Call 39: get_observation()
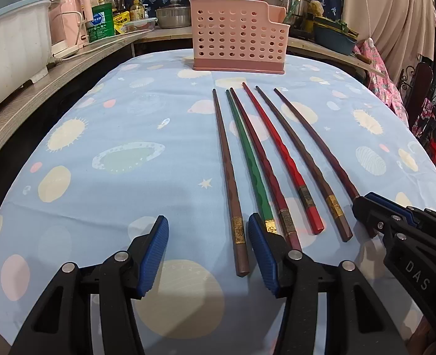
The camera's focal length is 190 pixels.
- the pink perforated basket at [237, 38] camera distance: 27.4 centimetres
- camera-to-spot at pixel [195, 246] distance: 11.6 centimetres
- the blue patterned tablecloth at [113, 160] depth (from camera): 16.3 centimetres
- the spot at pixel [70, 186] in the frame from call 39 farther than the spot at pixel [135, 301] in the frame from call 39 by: 5.0 centimetres
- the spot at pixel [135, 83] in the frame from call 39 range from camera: 28.3 centimetres
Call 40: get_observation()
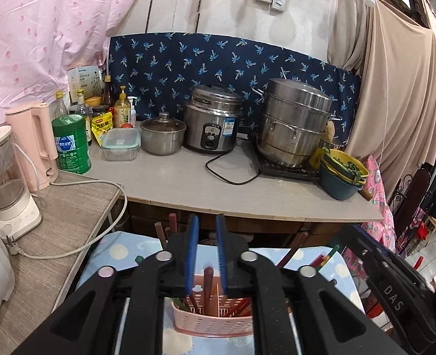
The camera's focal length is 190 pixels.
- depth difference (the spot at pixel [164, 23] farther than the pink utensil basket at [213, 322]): 56.0 centimetres
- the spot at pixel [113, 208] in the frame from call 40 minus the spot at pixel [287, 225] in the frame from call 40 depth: -23.2 centimetres
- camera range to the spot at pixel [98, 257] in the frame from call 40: 35.1 centimetres
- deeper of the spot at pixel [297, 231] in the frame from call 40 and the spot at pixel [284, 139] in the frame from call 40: the spot at pixel [297, 231] in the frame from call 40
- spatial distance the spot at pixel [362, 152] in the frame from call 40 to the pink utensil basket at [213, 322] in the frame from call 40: 117.6 centimetres
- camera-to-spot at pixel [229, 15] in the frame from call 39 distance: 23.9 centimetres
